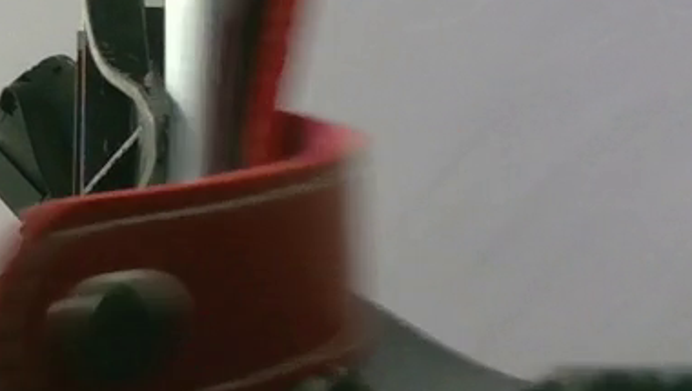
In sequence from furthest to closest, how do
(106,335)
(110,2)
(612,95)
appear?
1. (612,95)
2. (110,2)
3. (106,335)

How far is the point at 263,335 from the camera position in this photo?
0.082 metres

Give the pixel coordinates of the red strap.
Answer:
[192,260]

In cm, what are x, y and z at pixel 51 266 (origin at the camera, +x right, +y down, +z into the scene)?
(-2.7, 0.7, 7.1)

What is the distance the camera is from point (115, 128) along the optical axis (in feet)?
0.815

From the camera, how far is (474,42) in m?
0.677

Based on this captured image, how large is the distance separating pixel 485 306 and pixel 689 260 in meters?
0.153

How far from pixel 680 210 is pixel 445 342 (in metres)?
0.205

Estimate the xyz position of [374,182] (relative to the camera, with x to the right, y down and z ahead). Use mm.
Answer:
(20, -11, 683)

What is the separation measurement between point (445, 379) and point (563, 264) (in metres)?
0.621

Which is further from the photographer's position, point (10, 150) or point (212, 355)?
point (10, 150)

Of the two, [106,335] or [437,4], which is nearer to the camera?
[106,335]

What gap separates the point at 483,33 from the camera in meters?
0.677

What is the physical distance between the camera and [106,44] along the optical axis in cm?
24.4

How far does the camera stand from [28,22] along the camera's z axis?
70.0cm

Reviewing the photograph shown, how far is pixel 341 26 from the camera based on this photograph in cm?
68.3

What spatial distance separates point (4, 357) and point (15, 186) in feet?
0.976

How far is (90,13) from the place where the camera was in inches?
10.04
